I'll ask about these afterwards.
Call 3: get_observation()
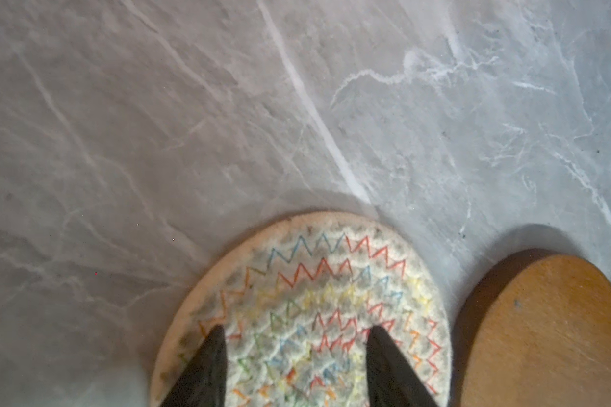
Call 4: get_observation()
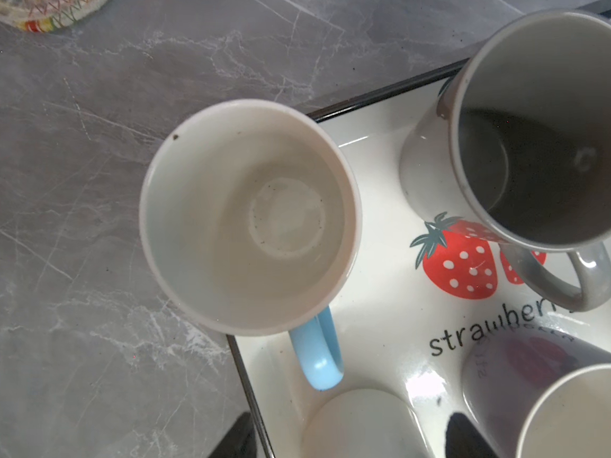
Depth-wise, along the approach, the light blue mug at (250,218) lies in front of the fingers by 5.9 inches.
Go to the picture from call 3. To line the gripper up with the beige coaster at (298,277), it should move 0.0 inches right and 0.3 inches up.
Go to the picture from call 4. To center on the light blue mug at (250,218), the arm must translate left.
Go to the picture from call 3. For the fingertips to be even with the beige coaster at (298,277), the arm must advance 0.7 inches.
